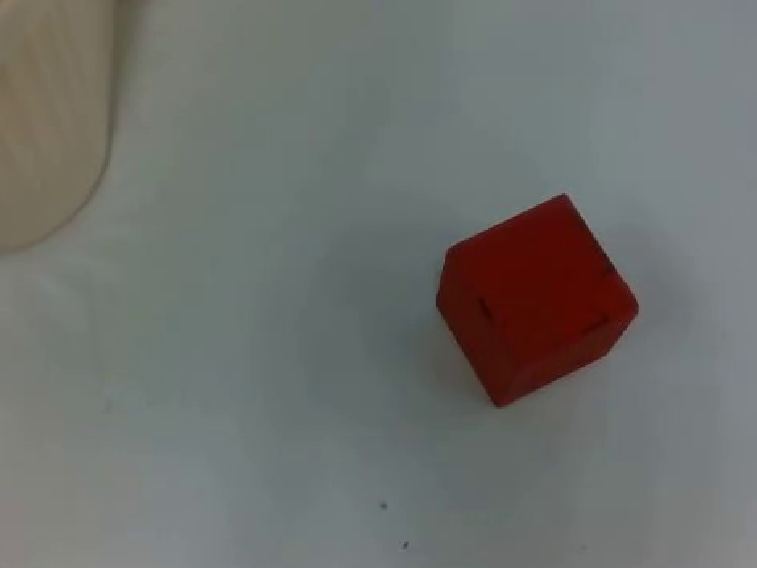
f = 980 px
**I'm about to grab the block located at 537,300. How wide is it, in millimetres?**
67

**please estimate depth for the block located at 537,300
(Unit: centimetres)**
33.7

